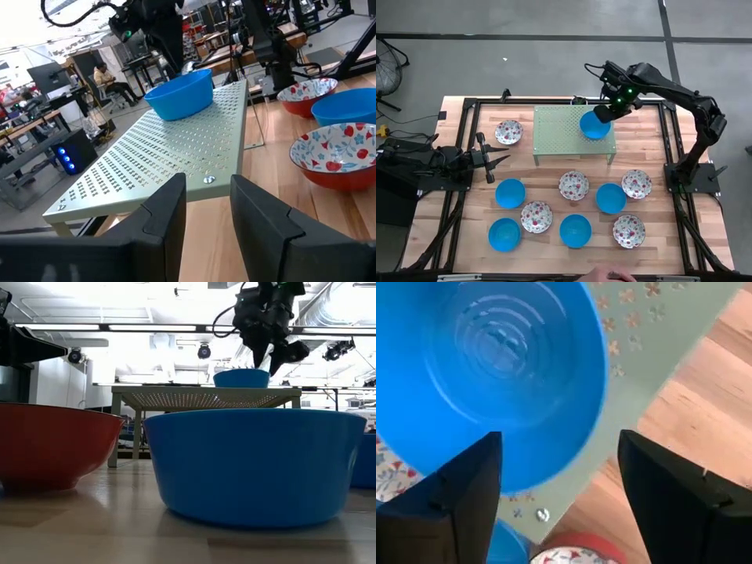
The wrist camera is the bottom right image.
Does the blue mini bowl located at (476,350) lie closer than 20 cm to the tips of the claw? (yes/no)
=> yes
